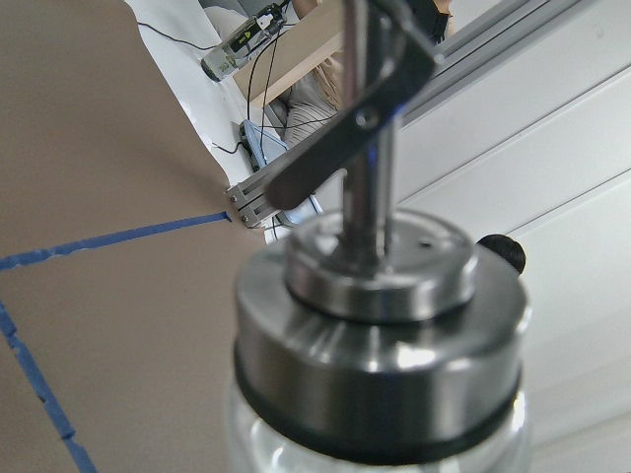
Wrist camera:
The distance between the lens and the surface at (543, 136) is 2.235 m.
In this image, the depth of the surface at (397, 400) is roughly 0.131 m.
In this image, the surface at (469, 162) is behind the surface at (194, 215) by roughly 1.792 m.
